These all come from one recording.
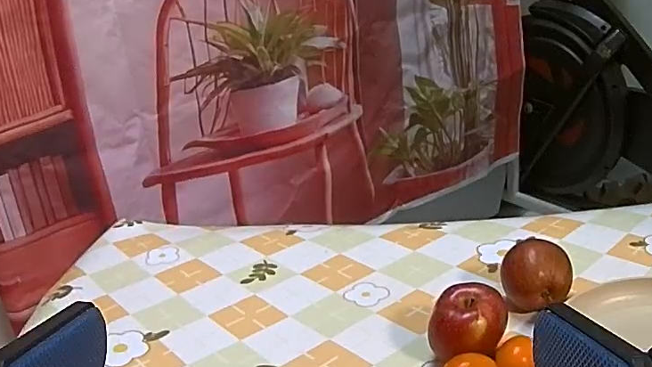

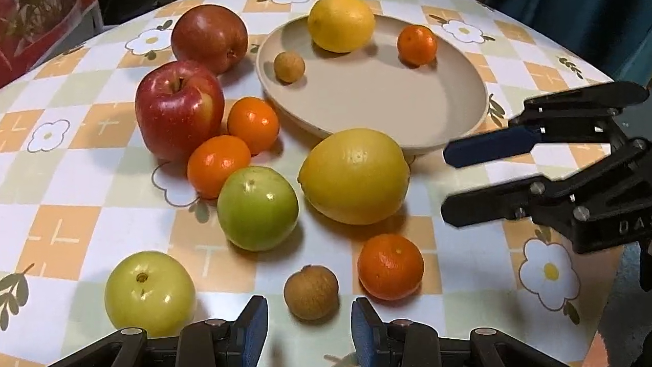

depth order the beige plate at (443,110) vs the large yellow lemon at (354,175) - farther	beige plate
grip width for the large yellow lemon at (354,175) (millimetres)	60
